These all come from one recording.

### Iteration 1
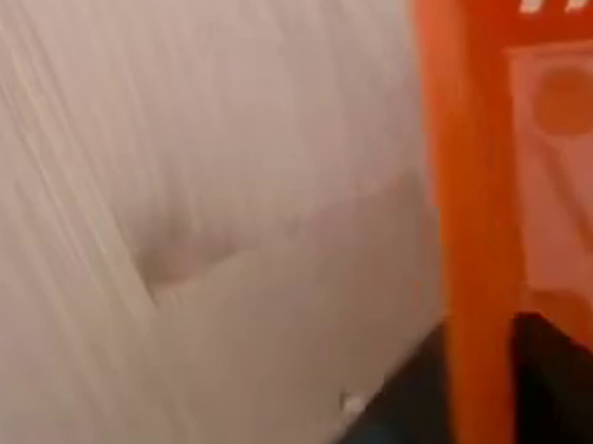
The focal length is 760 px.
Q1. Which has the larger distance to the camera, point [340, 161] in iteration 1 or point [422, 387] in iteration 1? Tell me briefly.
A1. Farther: point [340, 161] in iteration 1

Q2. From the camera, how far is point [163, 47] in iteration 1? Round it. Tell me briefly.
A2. About 13 centimeters.


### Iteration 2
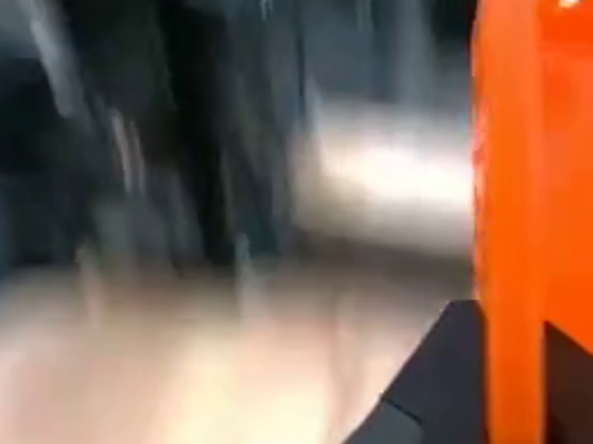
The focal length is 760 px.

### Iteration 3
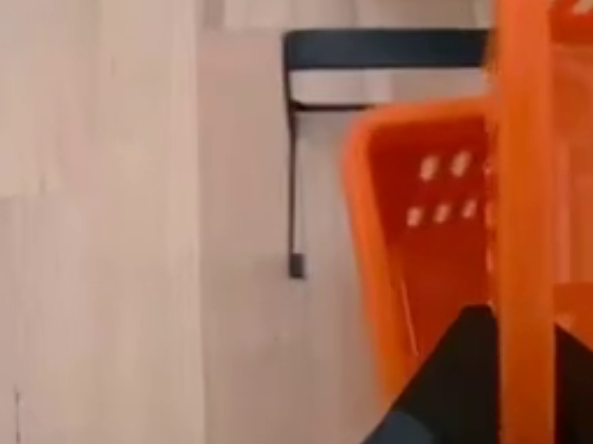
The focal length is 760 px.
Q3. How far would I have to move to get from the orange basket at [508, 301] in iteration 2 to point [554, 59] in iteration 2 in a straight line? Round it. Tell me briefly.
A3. ~12 centimeters

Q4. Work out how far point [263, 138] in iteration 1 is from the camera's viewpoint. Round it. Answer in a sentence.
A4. Its depth is about 13 centimeters.

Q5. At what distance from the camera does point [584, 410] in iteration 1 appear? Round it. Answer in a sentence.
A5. It's about 7 centimeters away.

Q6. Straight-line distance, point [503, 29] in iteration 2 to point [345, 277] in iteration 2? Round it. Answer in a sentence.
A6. It comes to 48 centimeters.

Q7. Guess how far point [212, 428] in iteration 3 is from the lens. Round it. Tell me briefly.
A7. 30 centimeters or so.

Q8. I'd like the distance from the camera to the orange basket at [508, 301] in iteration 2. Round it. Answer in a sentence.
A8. I'd say 8 centimeters.

